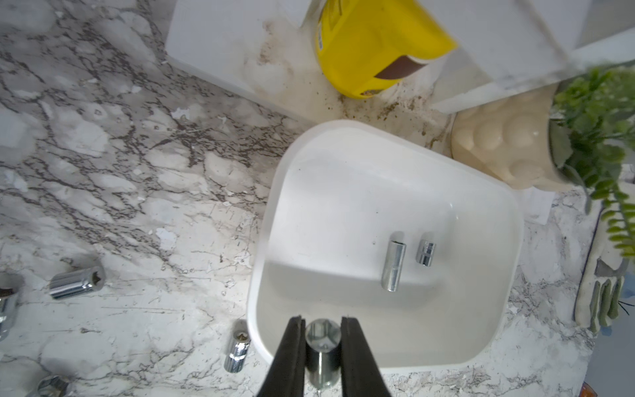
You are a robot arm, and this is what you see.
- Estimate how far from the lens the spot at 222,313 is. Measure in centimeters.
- Estimated at 19.4 cm.
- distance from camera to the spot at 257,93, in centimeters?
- The depth is 16.9 cm.
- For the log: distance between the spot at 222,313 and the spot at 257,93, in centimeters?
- 17.4 cm or so.
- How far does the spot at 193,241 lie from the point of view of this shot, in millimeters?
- The spot at 193,241 sits about 179 mm away.
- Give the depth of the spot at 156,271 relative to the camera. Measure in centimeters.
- 17.3 cm, roughly.
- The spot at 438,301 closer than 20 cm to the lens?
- nope
